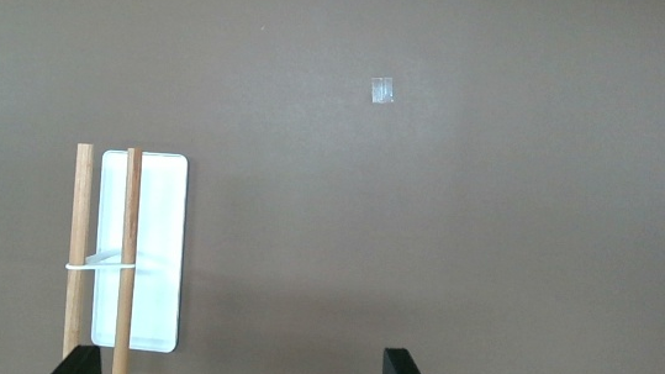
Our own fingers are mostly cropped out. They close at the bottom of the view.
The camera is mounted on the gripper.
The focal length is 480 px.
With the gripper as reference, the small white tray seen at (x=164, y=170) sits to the left.
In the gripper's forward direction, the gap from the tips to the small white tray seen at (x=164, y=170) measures 416 mm.
